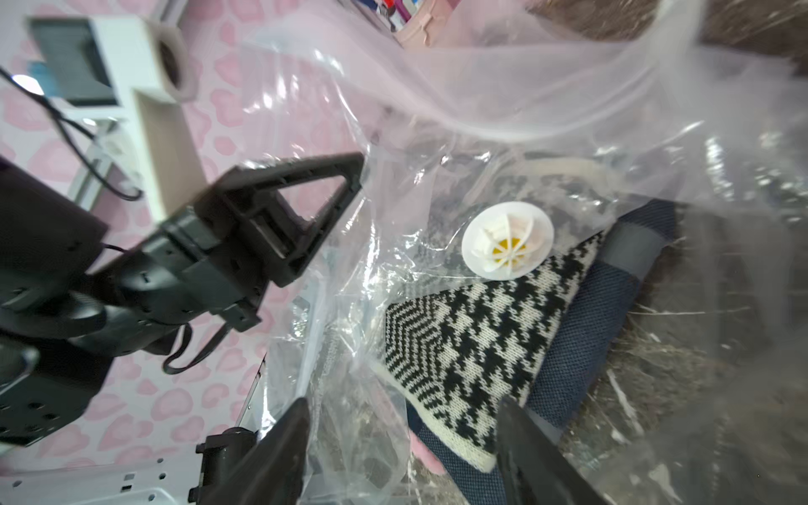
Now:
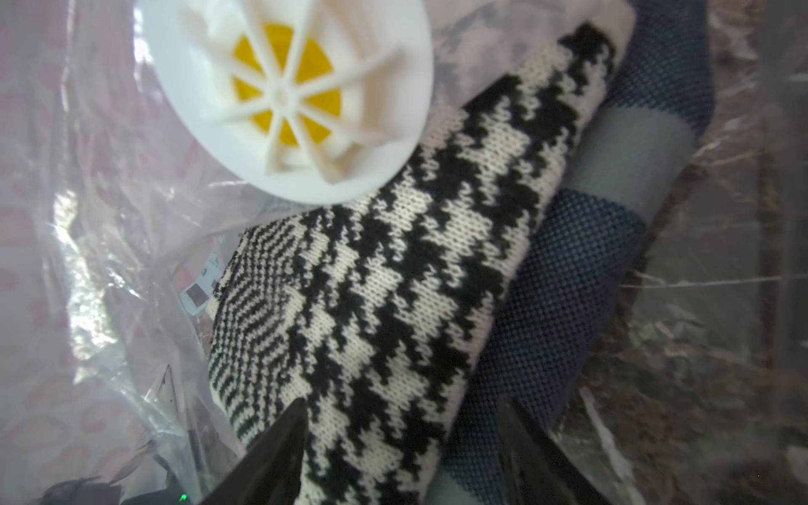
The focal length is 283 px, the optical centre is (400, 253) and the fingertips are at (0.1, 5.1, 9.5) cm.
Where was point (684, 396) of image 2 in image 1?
[664, 372]
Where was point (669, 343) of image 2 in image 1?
[657, 344]
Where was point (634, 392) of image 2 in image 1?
[637, 371]
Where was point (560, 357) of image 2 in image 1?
[594, 345]
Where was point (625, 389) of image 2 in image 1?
[633, 370]
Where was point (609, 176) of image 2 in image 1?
[621, 255]
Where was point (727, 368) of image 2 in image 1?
[686, 357]
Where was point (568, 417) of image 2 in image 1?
[600, 386]
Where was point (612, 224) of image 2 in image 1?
[621, 280]
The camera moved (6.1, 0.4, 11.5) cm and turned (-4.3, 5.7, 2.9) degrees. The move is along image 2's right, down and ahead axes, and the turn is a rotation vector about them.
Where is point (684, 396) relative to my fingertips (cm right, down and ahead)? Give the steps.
In image 1: (664, 372)
Lens distortion: small
With the camera's turn undone = (664, 372) rotated by (4.3, -5.7, -2.9) degrees = (615, 328)
Parallax in x = 615 − 684 = -69 px
Pixels from centre = 615 − 400 = 215 px
Depth = (focal length × move right − pixels from centre × move ahead) / parallax = (283 × 6.1 − 215 × 11.5) / (-69) = (1726.3 − 2472.5) / (-69) = -746.2 / (-69) = 10.8 cm
Right of the camera ≈ 10.9 cm
Down from the camera ≈ 5.1 cm
From the fingertips = (right, down, depth) − fingertips = (10.9, 5.1, 10.8) − (0.1, 5.1, 9.5) = (10.8, 0.0, 1.3) cm
Is that point where the fingertips would close? no
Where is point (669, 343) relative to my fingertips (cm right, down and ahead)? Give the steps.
In image 1: (657, 344)
Lens distortion: small
With the camera's turn undone = (657, 344) rotated by (4.3, -5.7, -2.9) degrees = (609, 304)
Parallax in x = 609 − 669 = -60 px
Pixels from centre = 609 − 400 = 209 px
Depth = (focal length × move right − pixels from centre × move ahead) / parallax = (283 × 6.1 − 209 × 11.5) / (-60) = (1726.3 − 2403.5) / (-60) = -677.2 / (-60) = 11.3 cm
Right of the camera ≈ 10.8 cm
Down from the camera ≈ 3.3 cm
From the fingertips = (right, down, depth) − fingertips = (10.8, 3.3, 11.3) − (0.1, 5.1, 9.5) = (10.7, -1.8, 1.8) cm
Is that point where the fingertips would close? no
